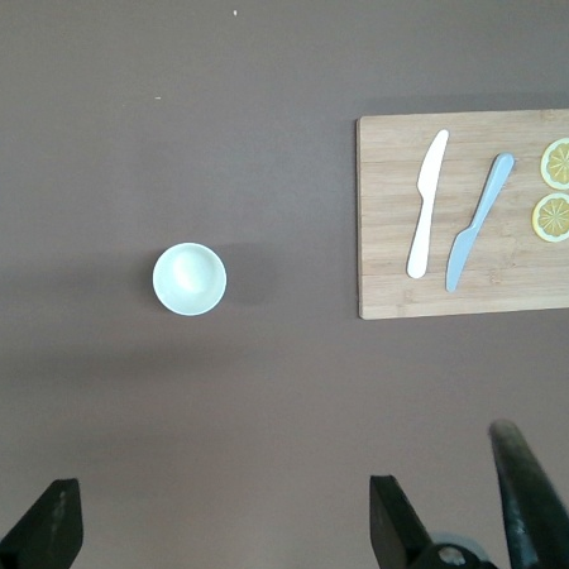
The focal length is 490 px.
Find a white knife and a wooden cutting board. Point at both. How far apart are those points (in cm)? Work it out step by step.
White knife: at (429, 171), depth ≈ 56.9 cm
Wooden cutting board: at (516, 271), depth ≈ 59.9 cm
Difference across the image ≈ 16.5 cm
Depth difference = 59.9 − 56.9 = 3.0 cm
Distance = √(difference across the image² + depth difference²) = √(16.5² + 3.0²) = 16.8 cm
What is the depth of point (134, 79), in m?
0.55
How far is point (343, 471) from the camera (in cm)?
64.5
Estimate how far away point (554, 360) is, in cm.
63.4
